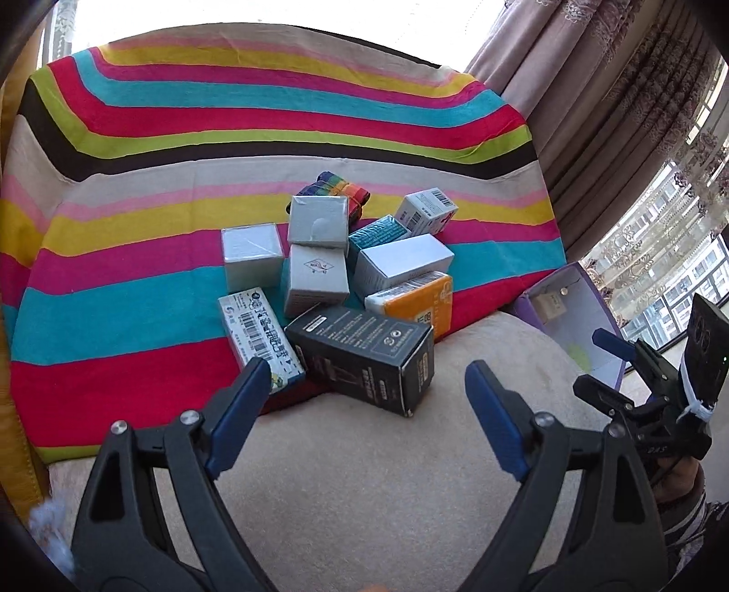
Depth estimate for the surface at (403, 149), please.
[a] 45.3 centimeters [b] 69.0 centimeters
a
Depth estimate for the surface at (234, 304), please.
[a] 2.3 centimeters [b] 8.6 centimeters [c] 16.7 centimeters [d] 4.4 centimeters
c
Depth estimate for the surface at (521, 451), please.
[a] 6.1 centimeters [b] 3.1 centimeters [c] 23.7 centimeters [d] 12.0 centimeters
a
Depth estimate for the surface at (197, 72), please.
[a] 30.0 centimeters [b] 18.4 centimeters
a
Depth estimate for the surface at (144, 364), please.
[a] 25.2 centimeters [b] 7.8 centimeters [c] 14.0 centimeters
c
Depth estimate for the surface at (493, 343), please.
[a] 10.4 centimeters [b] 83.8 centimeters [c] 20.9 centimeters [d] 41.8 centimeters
c
